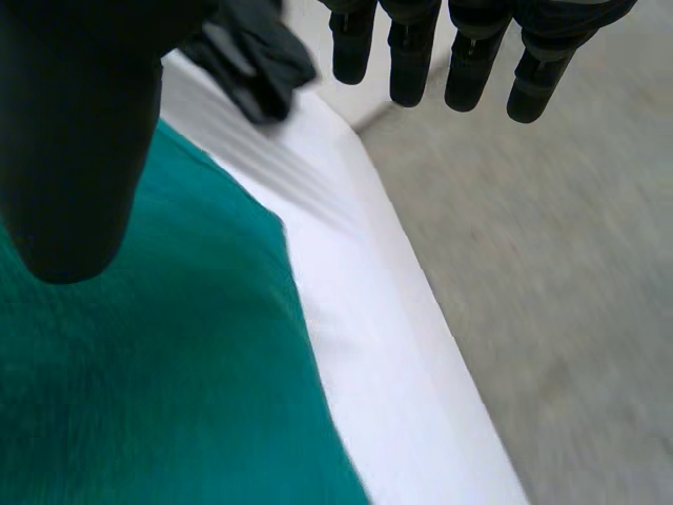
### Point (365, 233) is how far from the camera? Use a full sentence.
Seen from the camera, point (365, 233) lies at a depth of 0.555 m.

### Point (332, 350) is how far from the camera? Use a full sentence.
Seen from the camera, point (332, 350) lies at a depth of 0.321 m.

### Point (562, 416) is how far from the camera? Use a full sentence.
Seen from the camera, point (562, 416) lies at a depth of 0.521 m.

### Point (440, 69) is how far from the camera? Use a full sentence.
Seen from the camera, point (440, 69) lies at a depth of 0.824 m.

